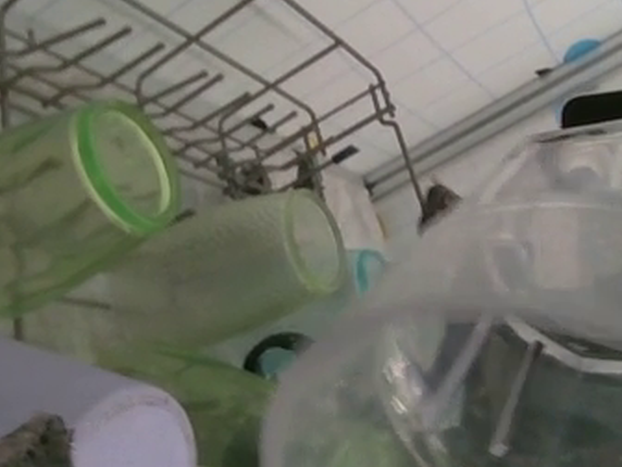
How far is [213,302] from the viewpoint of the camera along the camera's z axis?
1.254 ft

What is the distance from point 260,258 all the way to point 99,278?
113 mm

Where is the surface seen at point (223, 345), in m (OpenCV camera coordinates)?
(-0.048, 0.061, 0.407)

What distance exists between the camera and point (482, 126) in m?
0.893

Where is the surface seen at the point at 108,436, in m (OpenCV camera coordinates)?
(-0.058, 0.058, 0.213)

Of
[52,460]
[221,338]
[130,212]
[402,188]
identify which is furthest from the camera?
[402,188]

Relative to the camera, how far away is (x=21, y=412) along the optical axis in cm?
21.2

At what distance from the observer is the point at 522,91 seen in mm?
867

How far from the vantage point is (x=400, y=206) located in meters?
0.965

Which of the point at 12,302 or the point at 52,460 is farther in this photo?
the point at 12,302

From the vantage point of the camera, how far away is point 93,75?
0.562m

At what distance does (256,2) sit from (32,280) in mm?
355

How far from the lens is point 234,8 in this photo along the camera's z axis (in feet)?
1.869

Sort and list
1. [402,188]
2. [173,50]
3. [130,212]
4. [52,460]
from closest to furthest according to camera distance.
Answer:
[52,460] < [130,212] < [173,50] < [402,188]

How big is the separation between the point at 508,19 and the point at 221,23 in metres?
0.322

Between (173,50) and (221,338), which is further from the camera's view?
(173,50)

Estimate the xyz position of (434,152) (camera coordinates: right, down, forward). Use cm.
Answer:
(15.9, -10.4, 92.5)

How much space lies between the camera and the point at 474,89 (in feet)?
2.785

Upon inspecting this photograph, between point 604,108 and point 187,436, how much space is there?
0.176m

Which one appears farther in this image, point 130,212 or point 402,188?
point 402,188

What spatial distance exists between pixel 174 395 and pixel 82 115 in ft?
0.439

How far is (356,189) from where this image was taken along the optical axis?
885 mm

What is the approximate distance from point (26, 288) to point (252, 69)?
0.400 m
